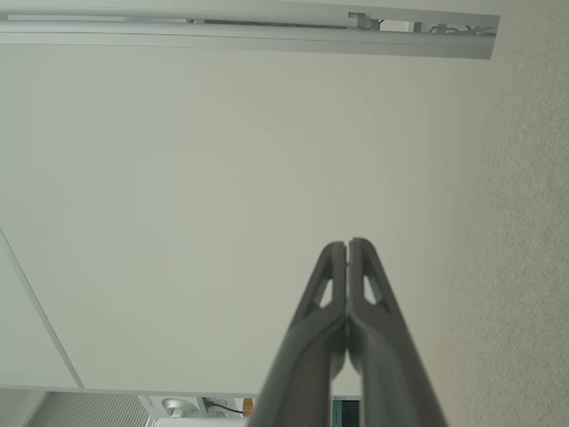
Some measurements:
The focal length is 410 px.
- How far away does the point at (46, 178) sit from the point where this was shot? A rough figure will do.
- 0.93 metres
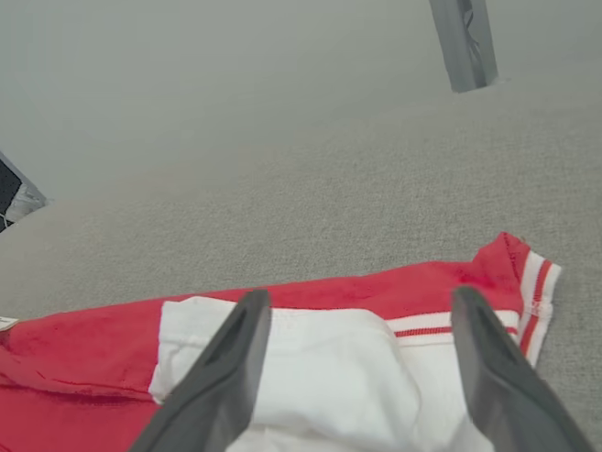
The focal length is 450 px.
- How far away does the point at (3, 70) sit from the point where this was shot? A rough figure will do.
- 0.95 metres
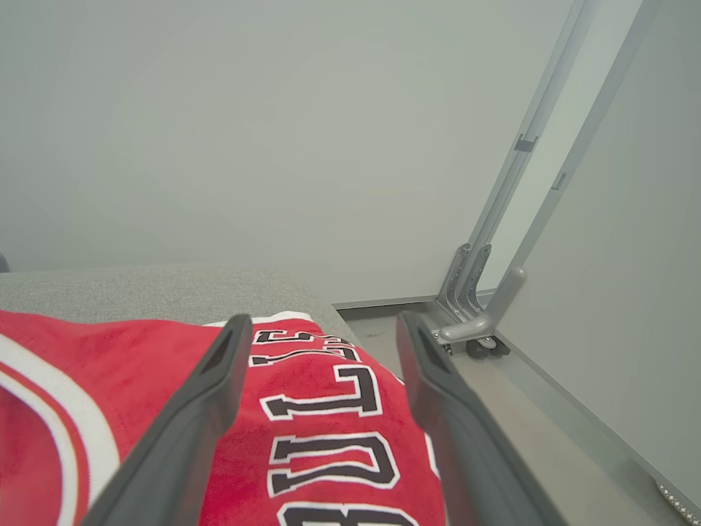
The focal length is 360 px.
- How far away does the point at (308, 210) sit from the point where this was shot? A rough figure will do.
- 0.69 metres
